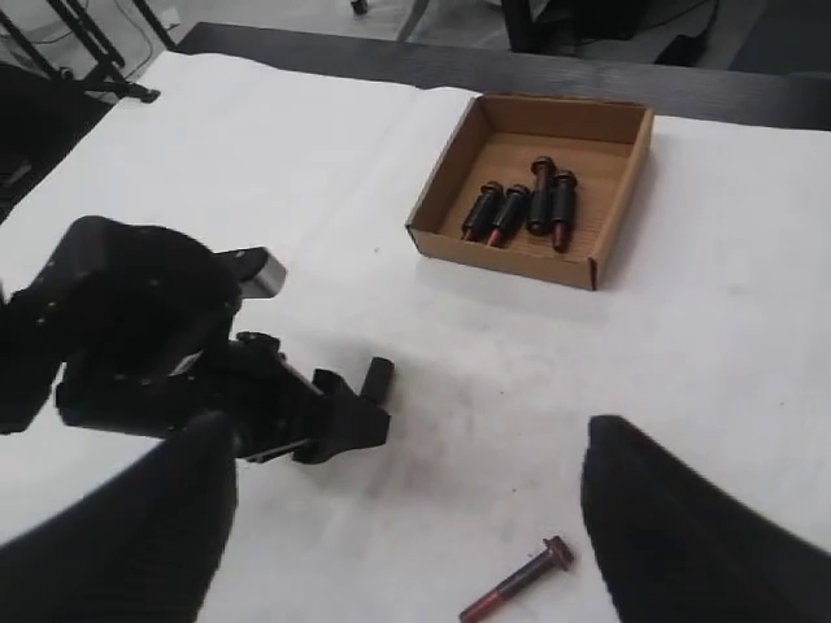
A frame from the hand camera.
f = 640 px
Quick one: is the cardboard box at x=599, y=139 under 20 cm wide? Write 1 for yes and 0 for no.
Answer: 1
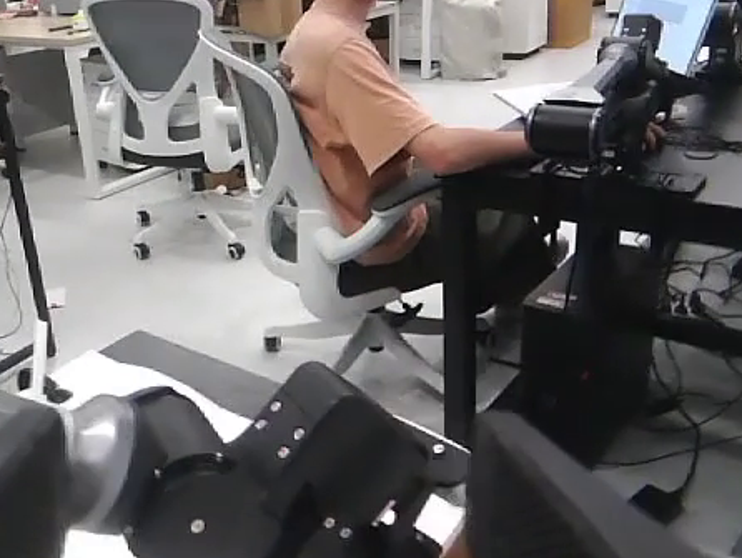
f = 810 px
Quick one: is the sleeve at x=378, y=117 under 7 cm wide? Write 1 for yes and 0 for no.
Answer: 0
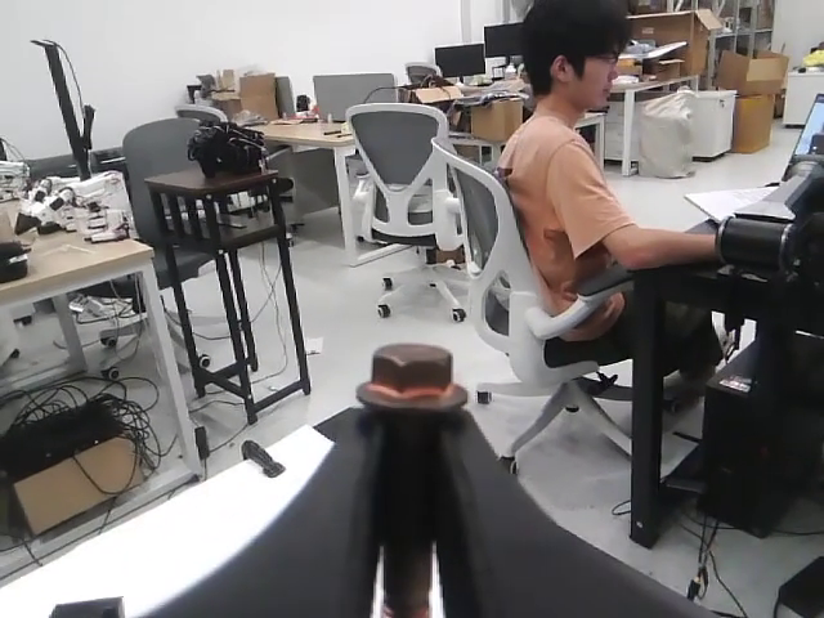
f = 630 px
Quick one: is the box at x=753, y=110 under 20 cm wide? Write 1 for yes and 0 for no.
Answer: 0
